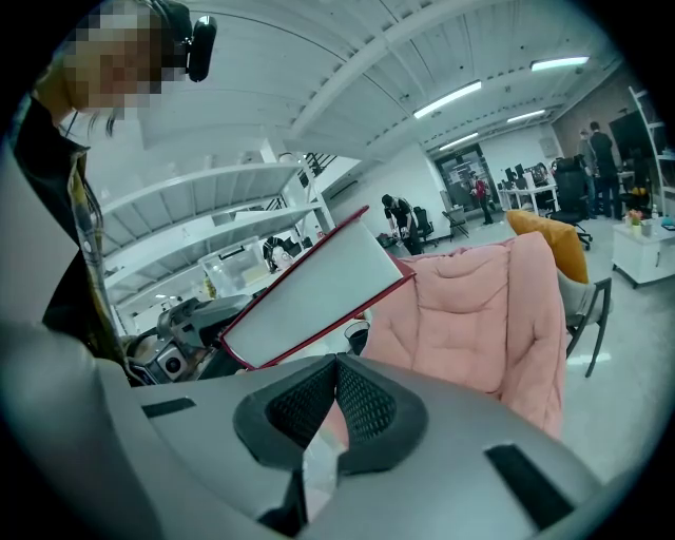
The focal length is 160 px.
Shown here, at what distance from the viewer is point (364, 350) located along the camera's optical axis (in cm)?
57.9

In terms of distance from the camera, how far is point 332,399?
0.095 m

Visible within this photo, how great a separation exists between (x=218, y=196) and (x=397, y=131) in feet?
11.464

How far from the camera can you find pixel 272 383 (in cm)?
6.4

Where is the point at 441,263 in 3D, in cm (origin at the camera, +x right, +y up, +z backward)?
(39.0, 3.8, -53.9)

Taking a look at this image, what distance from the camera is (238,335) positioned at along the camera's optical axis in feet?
0.417

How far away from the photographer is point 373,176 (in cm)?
423.1

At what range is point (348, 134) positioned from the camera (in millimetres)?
2453

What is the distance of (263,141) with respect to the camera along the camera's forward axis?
1.574 m

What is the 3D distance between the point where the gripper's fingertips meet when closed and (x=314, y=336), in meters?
0.016

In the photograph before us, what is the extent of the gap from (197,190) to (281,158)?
745 millimetres

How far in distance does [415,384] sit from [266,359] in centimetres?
12.3

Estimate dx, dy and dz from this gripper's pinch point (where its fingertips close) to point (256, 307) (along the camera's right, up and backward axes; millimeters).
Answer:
(-58, 26, -12)

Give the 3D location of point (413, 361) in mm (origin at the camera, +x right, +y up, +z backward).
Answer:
(307, -355, -560)

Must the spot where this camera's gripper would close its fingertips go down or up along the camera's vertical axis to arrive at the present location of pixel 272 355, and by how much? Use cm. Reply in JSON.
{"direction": "down", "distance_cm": 2.0}

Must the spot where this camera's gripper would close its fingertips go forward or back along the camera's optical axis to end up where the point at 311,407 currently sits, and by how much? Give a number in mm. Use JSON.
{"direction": "back", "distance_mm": 33}

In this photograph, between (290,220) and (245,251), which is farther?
(290,220)

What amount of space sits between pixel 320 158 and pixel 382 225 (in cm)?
268.2

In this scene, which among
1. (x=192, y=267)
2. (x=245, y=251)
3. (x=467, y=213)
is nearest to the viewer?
(x=245, y=251)

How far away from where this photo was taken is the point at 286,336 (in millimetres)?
121

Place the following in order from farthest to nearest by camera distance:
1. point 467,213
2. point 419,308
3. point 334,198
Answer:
1. point 334,198
2. point 467,213
3. point 419,308

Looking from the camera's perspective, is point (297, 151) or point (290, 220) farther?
point (297, 151)

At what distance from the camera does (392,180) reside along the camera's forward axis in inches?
157.03

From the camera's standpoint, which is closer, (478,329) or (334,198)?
(478,329)

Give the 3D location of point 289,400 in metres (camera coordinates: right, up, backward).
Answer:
(-0.022, -0.058, -0.060)

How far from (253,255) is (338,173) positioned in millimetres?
3795

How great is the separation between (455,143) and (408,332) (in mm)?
5399
